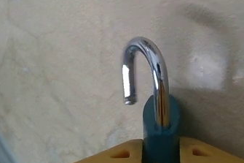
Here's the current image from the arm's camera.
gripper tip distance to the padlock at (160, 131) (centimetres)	1.6
